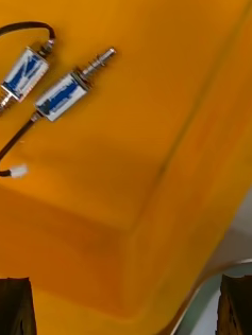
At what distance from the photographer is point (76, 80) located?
0.22 m

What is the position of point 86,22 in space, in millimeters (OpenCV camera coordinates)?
(-22, -79, 220)

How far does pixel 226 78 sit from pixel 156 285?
111 mm

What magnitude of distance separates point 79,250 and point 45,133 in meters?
0.07

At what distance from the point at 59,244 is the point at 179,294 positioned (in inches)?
2.98

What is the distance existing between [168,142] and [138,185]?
3.5cm

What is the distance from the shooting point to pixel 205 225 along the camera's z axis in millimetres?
200

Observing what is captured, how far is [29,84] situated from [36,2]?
45mm

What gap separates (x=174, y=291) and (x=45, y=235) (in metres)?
0.08

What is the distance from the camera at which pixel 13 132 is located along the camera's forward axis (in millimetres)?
251

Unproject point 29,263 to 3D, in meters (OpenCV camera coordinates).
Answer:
(-0.051, 0.049, 0.232)

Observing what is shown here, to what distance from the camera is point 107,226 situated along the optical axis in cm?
28.1

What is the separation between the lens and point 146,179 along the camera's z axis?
26.5cm

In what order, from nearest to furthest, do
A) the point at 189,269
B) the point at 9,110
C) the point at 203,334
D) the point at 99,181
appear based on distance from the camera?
1. the point at 189,269
2. the point at 9,110
3. the point at 99,181
4. the point at 203,334

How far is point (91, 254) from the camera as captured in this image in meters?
0.26

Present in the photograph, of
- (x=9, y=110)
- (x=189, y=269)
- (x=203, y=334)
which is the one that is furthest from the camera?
(x=203, y=334)

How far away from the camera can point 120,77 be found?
0.770 ft

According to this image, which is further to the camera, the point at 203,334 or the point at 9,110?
the point at 203,334

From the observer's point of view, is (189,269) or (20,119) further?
(20,119)

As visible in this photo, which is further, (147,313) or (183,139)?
(183,139)

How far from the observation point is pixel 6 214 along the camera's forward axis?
0.25 m

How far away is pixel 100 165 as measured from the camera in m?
0.26

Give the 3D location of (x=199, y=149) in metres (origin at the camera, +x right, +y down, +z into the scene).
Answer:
(0.039, -0.010, 0.222)
